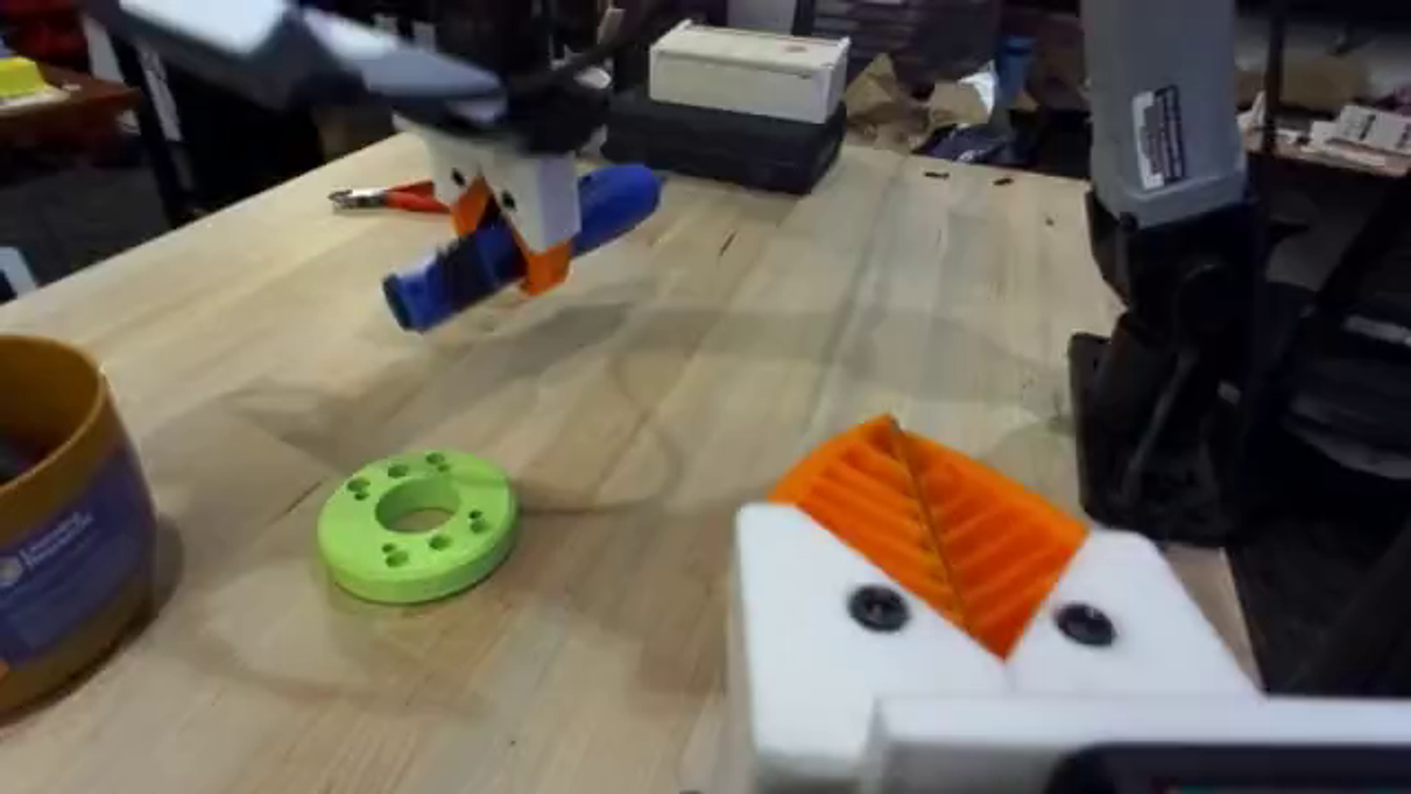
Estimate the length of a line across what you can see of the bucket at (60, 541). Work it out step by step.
Real span ≈ 12.9 cm
Edge pixels: (78, 349), (78, 676)
Apparent span = 676 - 349 = 327 px
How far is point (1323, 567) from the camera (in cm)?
148.0
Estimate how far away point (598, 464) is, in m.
0.44
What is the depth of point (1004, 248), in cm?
71.5
